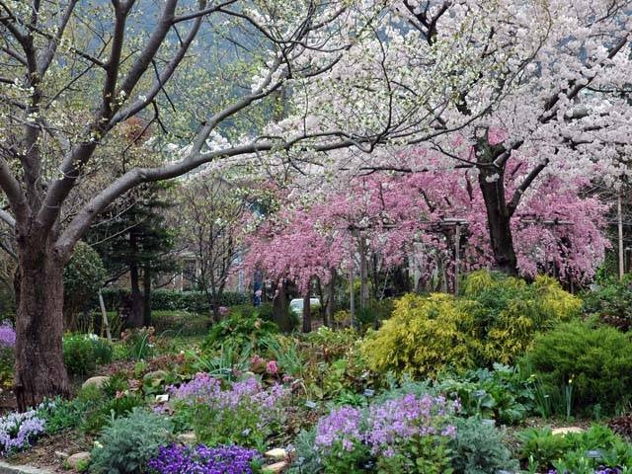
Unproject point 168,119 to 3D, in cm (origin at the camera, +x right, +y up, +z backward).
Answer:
(-250, 198, -1243)

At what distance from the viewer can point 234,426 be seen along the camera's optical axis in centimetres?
514

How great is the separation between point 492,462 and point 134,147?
7.63 m

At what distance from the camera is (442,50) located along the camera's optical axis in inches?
297

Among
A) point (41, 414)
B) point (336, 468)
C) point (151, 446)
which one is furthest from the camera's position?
point (41, 414)

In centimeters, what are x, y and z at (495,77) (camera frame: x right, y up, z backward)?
(223, 198, -911)

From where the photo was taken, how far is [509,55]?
9016 millimetres

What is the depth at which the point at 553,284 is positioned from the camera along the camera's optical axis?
743 centimetres

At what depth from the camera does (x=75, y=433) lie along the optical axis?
20.5 feet

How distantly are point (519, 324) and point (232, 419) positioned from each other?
8.43 feet

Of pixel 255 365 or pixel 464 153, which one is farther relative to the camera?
pixel 464 153

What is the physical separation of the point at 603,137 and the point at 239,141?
503cm

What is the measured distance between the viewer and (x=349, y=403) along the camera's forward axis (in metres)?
5.67

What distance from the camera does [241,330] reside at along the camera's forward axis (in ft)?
28.7

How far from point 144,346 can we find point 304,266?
5.74 meters

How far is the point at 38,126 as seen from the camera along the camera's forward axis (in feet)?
22.0

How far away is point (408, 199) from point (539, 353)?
789 cm

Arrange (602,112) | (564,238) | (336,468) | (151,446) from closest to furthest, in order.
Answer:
(336,468) < (151,446) < (602,112) < (564,238)

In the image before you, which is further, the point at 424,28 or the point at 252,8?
the point at 424,28

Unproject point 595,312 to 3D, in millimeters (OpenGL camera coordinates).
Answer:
(2672, -721, -7004)

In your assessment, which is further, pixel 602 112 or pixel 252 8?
pixel 602 112

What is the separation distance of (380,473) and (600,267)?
1860 cm

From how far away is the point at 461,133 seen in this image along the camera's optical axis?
9.97 m
